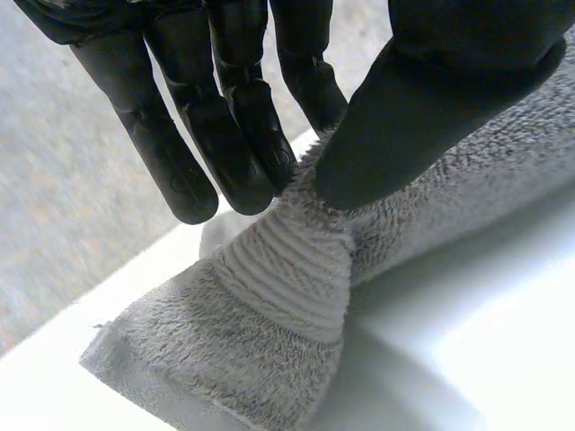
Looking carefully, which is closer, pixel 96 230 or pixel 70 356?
pixel 70 356

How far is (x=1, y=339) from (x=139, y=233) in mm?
269

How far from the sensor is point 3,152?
1.738 ft

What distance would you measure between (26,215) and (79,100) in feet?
0.667

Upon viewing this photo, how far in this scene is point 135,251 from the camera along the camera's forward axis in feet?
2.082

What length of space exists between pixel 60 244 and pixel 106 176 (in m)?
0.135

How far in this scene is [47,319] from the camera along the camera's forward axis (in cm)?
59.1

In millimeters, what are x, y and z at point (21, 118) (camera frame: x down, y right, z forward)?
(-154, -408, 533)

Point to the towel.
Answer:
(287, 270)

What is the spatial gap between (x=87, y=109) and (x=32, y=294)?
0.318m

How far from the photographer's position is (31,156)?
21.50 inches

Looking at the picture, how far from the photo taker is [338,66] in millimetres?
757

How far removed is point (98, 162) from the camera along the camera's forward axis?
58.7 cm

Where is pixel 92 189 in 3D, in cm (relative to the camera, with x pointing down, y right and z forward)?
(-4.8, -32.9, 59.0)

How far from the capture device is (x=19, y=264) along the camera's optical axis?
1.842 feet

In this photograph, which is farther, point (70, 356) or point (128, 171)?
point (128, 171)

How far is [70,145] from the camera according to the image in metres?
0.566
